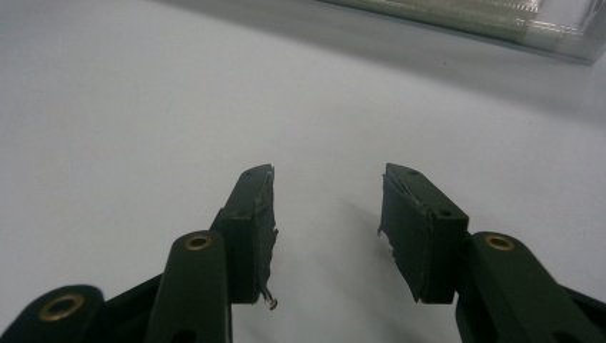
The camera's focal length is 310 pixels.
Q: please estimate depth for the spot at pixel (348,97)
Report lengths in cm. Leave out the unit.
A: 16.2
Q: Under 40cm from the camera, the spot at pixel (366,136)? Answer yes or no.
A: yes
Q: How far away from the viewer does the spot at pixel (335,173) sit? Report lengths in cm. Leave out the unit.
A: 13.9
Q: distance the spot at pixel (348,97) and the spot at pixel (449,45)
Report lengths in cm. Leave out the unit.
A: 6.7
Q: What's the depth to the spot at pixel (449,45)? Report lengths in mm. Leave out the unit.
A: 172
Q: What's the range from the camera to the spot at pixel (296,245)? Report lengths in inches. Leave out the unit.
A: 4.9
